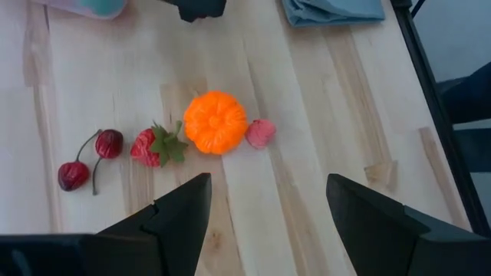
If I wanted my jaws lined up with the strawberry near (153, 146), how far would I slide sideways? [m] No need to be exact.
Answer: left 0.08 m
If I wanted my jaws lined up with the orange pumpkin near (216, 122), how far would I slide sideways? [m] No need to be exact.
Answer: left 0.03 m
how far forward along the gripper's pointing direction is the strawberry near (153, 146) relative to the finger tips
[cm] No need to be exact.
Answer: 8 cm
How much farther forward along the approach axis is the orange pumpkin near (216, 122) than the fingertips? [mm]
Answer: 91 mm
